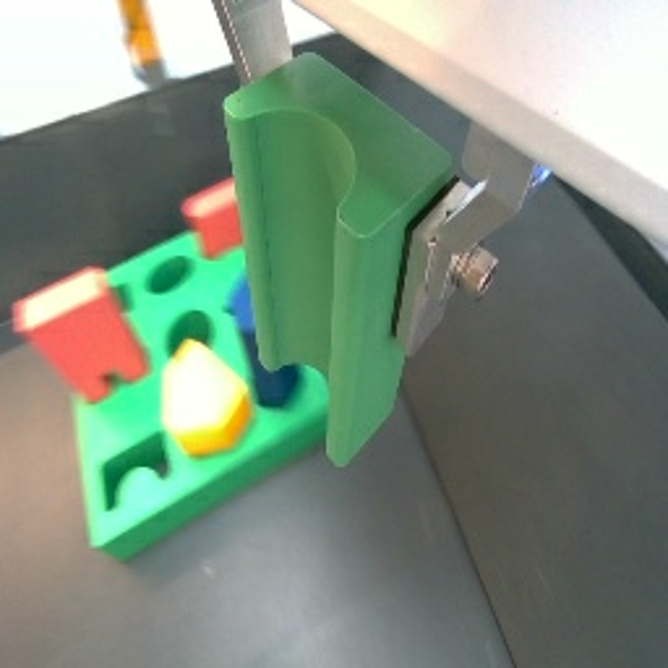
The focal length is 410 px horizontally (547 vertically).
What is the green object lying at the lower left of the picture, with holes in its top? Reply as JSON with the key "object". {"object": "shape-sorting board"}
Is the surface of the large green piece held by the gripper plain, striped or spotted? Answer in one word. Plain
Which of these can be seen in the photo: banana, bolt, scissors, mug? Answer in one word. Bolt
Give me the depth of the board at (126, 502). Use centimetres. Roughly is fine. Leave out the unit. 36
How far away does point (19, 541) sit from the point where this was shot? Use centimetres. Roughly is fine. Leave out the unit. 40
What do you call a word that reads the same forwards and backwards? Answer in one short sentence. It is called a palindrome.
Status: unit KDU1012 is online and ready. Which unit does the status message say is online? The unit that is online is KDU1012.
